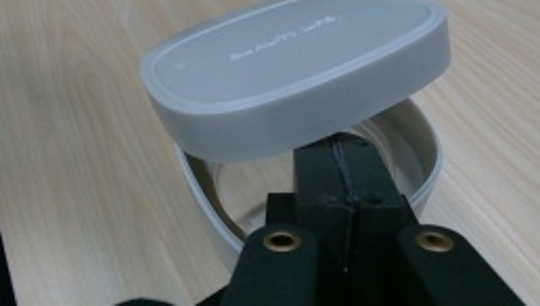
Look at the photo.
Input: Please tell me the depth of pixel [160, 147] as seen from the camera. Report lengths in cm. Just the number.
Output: 26.6
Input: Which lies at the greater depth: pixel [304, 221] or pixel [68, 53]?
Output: pixel [68, 53]
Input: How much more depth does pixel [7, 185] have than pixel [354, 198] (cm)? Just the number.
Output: 17.7
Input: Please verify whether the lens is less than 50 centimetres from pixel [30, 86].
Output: yes
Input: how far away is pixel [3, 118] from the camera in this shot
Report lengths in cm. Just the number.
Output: 28.5
